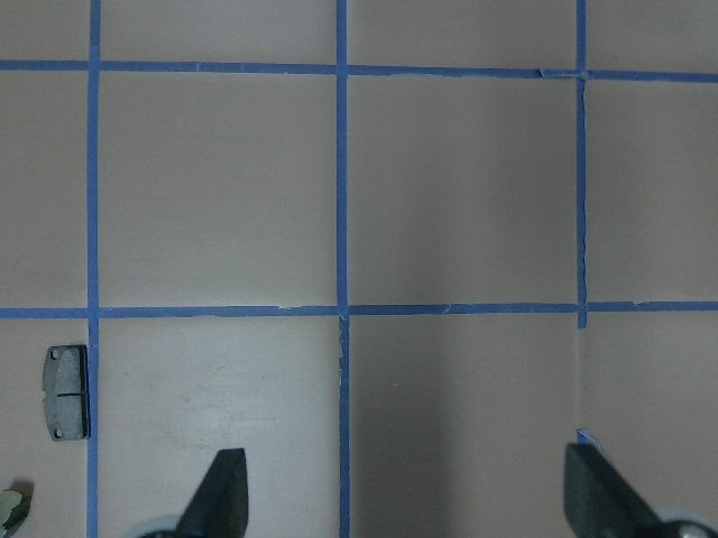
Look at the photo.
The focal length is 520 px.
[request] At what distance from the camera does the spot at pixel (165,481) appear?
[reply] The spot at pixel (165,481) lies at roughly 20in from the camera.
[request] What's the depth to the spot at pixel (130,202)?
[reply] The estimated depth of the spot at pixel (130,202) from the camera is 20in.
[request] How far into the scene is the spot at pixel (325,187), counting from the camera?
[reply] The spot at pixel (325,187) has a depth from the camera of 20in.
[request] How much distance separates the camera from the spot at pixel (347,511)?
[reply] The depth of the spot at pixel (347,511) is 20in.
[request] how far away is the spot at pixel (49,228) from the camera in this shot
[reply] The range from the camera to the spot at pixel (49,228) is 19in.
[request] Could you estimate how far the spot at pixel (55,232) is from the camera?
[reply] The spot at pixel (55,232) appears at a camera distance of 20in.
[request] Tell me how far it is between the spot at pixel (55,232) and the spot at pixel (165,481).
[reply] Taking depth into account, the spot at pixel (55,232) and the spot at pixel (165,481) are 10in apart.
[request] How much distance separates the camera from the spot at pixel (664,135)?
[reply] The camera is separated from the spot at pixel (664,135) by 21in.
